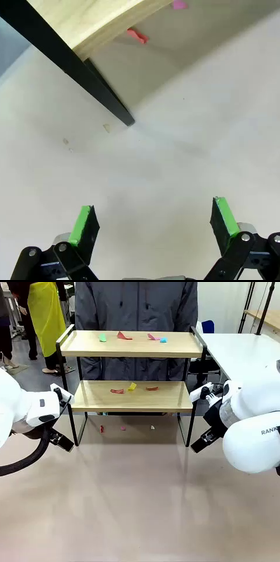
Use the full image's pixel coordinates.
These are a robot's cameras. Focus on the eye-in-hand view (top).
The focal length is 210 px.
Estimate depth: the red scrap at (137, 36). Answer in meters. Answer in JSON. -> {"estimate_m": 0.269}
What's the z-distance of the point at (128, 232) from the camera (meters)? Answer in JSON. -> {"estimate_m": 0.236}
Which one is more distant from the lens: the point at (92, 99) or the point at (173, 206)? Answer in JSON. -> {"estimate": "point at (92, 99)"}
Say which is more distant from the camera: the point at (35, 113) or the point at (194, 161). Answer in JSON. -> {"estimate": "point at (35, 113)"}
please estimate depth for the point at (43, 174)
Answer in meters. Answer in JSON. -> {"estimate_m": 0.267}
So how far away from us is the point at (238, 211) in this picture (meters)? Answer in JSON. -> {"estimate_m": 0.217}
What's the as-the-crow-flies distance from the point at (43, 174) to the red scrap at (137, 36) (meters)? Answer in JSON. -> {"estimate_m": 0.229}
